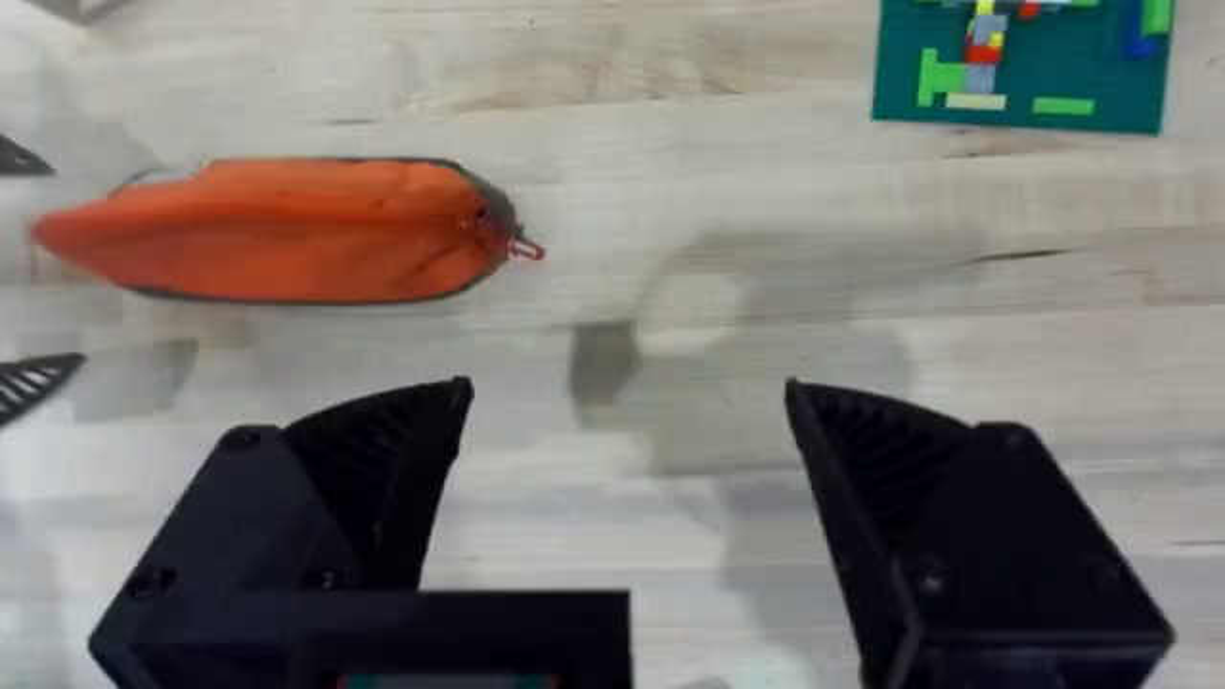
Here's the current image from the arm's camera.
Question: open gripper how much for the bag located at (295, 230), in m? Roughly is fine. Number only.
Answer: 0.08

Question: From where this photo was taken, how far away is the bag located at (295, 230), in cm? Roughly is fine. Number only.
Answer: 37

